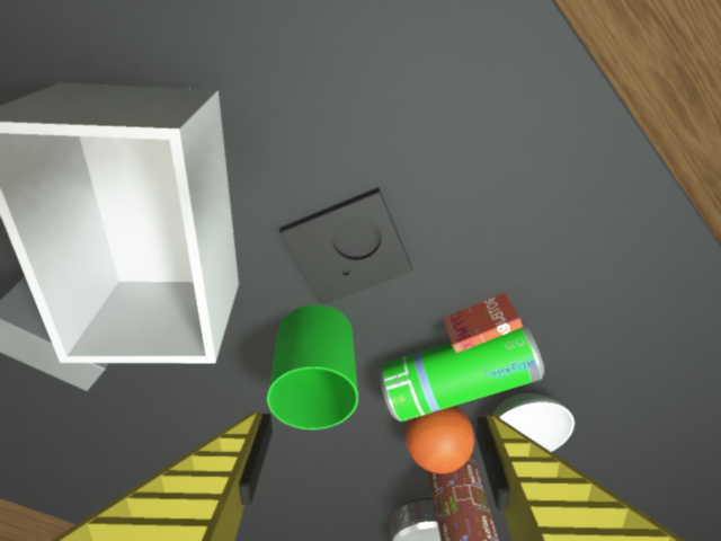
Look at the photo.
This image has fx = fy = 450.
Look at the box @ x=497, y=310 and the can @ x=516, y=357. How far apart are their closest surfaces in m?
0.006
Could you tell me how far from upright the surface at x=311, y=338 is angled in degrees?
1
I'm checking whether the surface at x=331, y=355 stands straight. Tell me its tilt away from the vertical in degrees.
1
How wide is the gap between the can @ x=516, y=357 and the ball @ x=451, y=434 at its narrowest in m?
0.012
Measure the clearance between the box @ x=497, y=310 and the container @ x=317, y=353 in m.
0.081
